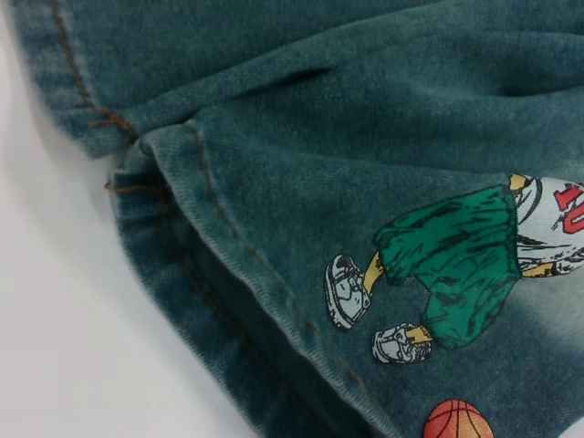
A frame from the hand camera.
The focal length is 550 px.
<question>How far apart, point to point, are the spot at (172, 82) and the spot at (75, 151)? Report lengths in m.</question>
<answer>0.040</answer>
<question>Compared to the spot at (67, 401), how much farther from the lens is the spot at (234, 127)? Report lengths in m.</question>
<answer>0.030</answer>
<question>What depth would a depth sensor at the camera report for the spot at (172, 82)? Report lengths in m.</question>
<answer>0.189</answer>
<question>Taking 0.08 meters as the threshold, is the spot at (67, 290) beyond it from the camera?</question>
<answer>Yes.</answer>
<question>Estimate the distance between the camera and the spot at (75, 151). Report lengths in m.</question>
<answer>0.177</answer>
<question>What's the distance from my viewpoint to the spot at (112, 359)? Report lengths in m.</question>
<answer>0.166</answer>
